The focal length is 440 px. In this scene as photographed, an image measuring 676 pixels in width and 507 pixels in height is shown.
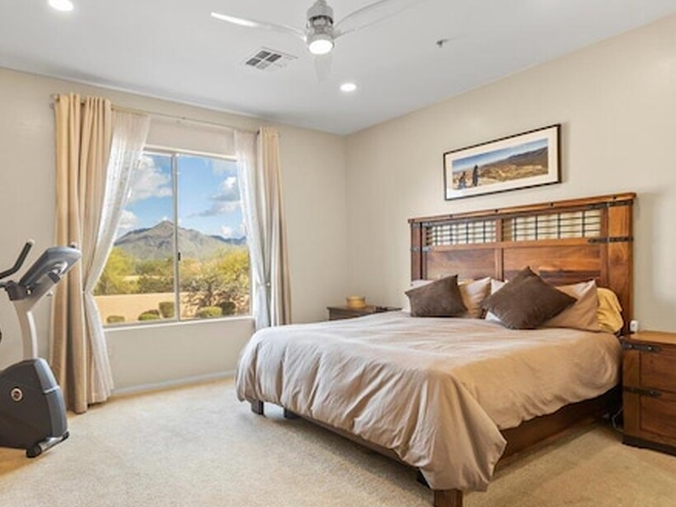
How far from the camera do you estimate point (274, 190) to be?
16.8 ft

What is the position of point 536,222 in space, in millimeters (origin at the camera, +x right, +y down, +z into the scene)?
(1726, -258, 4214)

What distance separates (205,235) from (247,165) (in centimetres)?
91

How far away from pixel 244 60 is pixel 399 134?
225cm

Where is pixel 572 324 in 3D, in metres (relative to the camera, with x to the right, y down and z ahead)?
(1.72, 0.54, 3.54)

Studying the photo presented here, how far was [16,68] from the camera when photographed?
353cm

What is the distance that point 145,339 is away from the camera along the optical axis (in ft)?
13.7

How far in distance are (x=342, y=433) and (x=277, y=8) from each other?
2823 mm

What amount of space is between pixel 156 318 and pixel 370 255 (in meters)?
2.71

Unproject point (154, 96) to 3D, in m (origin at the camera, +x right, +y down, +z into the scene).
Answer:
(-1.84, -1.56, 4.31)

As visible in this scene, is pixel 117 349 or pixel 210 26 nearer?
pixel 210 26

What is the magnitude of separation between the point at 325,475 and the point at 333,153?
4.31 metres

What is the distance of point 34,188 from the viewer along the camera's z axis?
361 cm

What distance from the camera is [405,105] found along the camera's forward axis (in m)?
5.05

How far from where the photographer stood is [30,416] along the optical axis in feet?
8.80

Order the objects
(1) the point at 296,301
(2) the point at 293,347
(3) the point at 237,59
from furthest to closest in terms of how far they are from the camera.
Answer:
(1) the point at 296,301
(3) the point at 237,59
(2) the point at 293,347

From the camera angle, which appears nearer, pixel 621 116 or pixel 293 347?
pixel 293 347

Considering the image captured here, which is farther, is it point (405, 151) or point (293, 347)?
point (405, 151)

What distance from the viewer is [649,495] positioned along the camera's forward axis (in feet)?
8.12

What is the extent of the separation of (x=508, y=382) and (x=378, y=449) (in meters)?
0.82

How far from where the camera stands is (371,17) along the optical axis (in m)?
3.15

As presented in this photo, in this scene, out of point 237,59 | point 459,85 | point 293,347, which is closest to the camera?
point 293,347

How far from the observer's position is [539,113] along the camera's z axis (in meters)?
4.22
